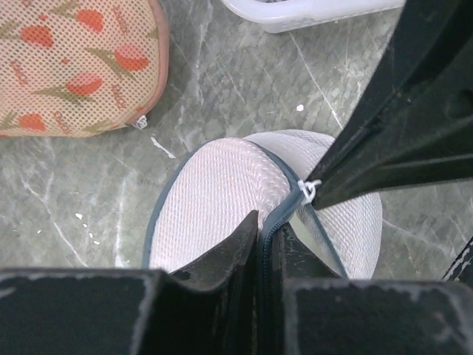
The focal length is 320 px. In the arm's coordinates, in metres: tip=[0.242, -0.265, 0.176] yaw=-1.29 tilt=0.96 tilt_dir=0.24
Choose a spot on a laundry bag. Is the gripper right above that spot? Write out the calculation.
Laundry bag: pixel (69, 57)
Spot straight below the gripper: (264, 208)
Offset right in the image ≈ -0.171 m
Offset up in the image ≈ 0.128 m
Image right, in the arm's axes = (cos(yaw), sin(yaw)) = (cos(-1.29), sin(-1.29)) = (0.277, -0.961)
Image up, in the arm's axes = (-sin(yaw), cos(yaw)) = (0.961, 0.277)
Move = offset right × image right + offset up × image up = -0.171 × (0.277, -0.961) + 0.128 × (0.961, 0.277) = (0.076, 0.200) m
Goal = tip + move = (0.242, -0.265) + (0.076, 0.200) = (0.318, -0.065) m
Distance to move = √(0.076² + 0.200²) = 0.214 m
Lined up (within 0.02 m)? 0.214 ≥ 0.02, so no
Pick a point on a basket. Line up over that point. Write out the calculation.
Basket: pixel (283, 16)
Spot straight below the gripper: (264, 208)
Offset right in the image ≈ 0.009 m
Offset up in the image ≈ 0.133 m
Image right, in the arm's axes = (cos(yaw), sin(yaw)) = (cos(-1.29), sin(-1.29)) = (0.277, -0.961)
Image up, in the arm's axes = (-sin(yaw), cos(yaw)) = (0.961, 0.277)
Move = offset right × image right + offset up × image up = 0.009 × (0.277, -0.961) + 0.133 × (0.961, 0.277) = (0.130, 0.028) m
Goal = tip + move = (0.242, -0.265) + (0.130, 0.028) = (0.372, -0.237) m
Distance to move = √(0.130² + 0.028²) = 0.133 m
Lined up to begin with (within 0.02 m)? 0.133 ≥ 0.02, so no
